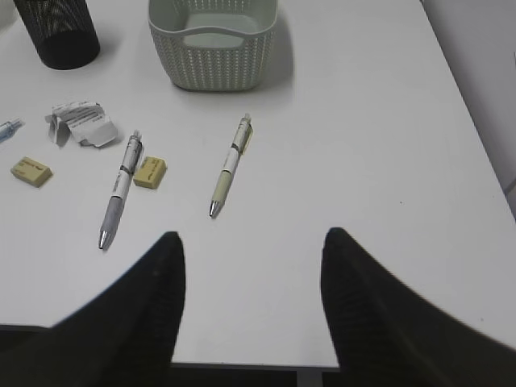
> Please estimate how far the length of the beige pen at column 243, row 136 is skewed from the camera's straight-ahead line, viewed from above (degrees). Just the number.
12
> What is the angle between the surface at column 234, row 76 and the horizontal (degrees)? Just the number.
83
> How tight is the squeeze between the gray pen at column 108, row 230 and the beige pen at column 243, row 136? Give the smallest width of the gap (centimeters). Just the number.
8.2
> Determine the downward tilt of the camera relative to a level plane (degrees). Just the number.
55
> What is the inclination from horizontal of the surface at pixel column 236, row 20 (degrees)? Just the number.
8
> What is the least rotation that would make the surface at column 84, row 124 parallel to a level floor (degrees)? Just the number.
34
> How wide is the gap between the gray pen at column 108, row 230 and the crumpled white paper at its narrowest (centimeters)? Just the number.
1.6
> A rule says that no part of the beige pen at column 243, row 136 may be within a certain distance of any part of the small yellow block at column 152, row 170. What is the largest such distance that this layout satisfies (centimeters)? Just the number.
5.7
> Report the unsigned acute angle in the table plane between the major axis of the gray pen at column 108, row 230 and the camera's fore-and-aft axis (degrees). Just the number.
1
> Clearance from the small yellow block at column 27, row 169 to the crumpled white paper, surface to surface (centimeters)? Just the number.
3.4
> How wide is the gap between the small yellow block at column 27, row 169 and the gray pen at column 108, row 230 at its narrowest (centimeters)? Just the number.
6.8
